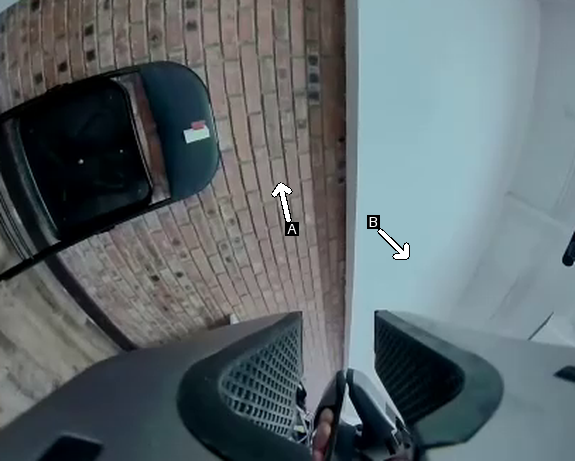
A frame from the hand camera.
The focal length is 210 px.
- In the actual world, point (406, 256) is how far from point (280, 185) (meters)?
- About 0.869 m.
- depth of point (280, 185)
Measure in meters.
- About 0.866 m.
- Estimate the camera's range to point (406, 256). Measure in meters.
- About 1.157 m.
